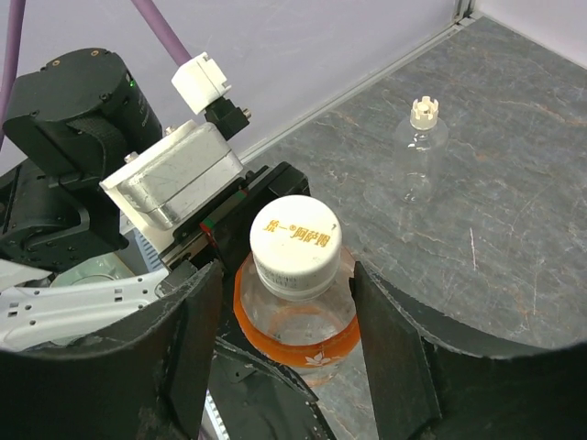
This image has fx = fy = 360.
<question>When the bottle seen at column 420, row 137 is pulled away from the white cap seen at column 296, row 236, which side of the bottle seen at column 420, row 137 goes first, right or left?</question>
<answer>right</answer>
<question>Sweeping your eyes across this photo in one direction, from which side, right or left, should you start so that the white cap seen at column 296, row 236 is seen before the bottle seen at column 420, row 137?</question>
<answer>left</answer>
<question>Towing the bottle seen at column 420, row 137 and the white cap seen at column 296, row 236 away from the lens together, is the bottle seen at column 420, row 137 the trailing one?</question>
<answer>no</answer>
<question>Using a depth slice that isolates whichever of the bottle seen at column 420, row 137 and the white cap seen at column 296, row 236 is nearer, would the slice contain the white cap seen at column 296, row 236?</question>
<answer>yes</answer>
